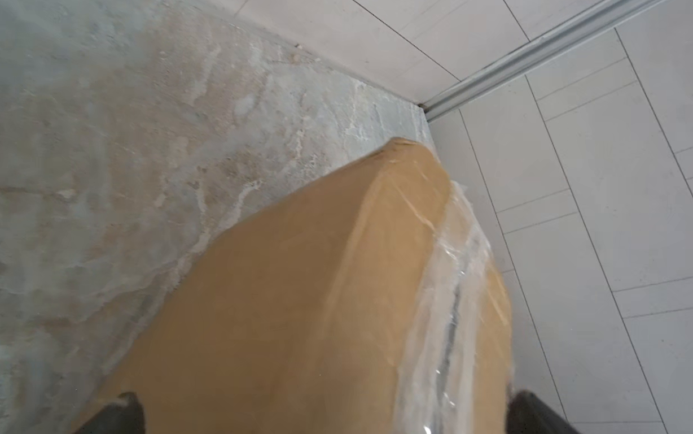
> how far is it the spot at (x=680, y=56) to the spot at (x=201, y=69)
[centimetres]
65.8cm.
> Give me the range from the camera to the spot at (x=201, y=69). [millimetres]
311mm.
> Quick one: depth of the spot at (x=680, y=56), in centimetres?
55.9cm.
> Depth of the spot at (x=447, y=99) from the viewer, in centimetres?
74.2cm.
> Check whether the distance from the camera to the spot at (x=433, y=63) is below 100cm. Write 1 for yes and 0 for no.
1
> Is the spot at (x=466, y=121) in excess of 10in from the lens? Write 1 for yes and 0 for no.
1
